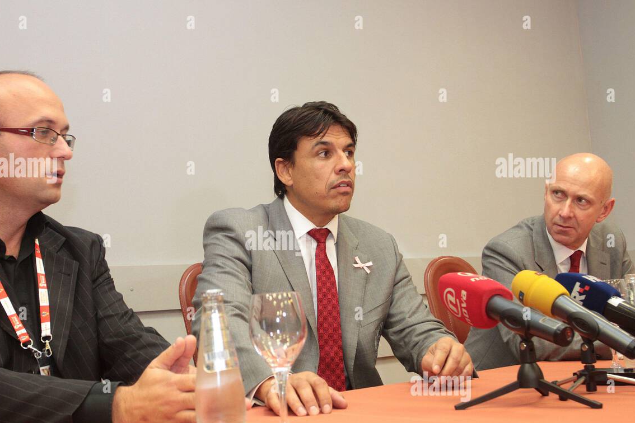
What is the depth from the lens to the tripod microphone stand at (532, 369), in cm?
138.6
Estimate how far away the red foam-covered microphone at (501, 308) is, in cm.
137.9
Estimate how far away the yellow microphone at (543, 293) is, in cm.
141.1
